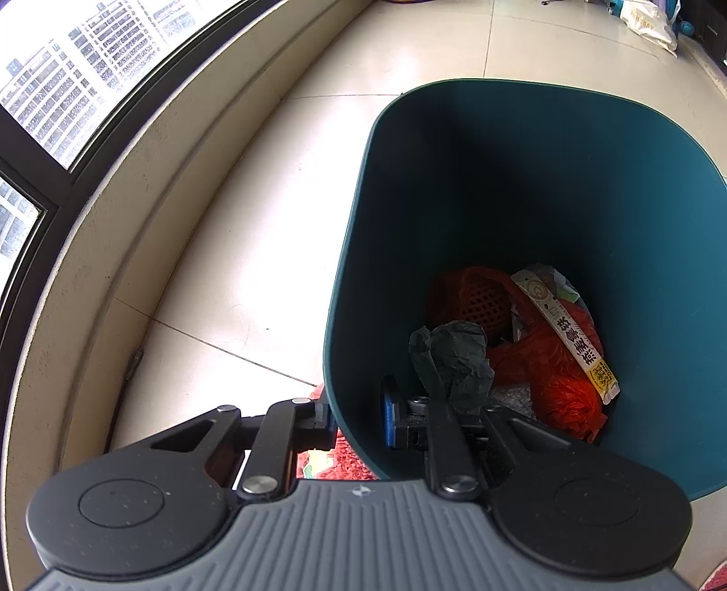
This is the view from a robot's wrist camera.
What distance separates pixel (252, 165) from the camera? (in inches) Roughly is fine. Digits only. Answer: 25
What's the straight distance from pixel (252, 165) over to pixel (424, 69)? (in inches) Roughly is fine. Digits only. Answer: 18
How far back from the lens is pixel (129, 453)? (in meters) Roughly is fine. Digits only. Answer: 0.07
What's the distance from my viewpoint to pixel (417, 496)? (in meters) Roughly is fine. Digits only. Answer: 0.07
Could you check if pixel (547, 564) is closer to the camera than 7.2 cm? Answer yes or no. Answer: Yes
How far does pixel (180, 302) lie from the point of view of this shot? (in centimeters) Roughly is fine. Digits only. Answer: 54
